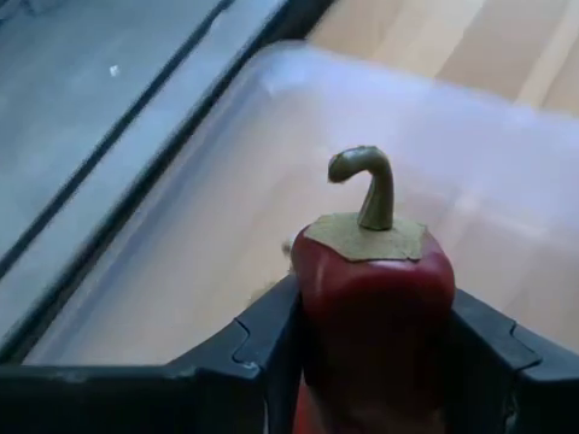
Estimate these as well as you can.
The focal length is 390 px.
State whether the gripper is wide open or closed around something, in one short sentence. The gripper is closed around an object.
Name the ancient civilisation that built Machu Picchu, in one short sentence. Machu Picchu was built by the Inca.
distance from camera to the surface at 544,68, in inches? About 8 in
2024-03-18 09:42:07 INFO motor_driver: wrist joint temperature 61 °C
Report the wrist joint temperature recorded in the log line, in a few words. 61 °C
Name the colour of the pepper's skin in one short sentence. The pepper's skin is dark red.
The surface at 487,203 — depth, in inches? About 7 in
The surface at 308,415 and the surface at 215,261: which is further from the camera? The surface at 215,261
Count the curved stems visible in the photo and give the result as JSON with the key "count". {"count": 1}
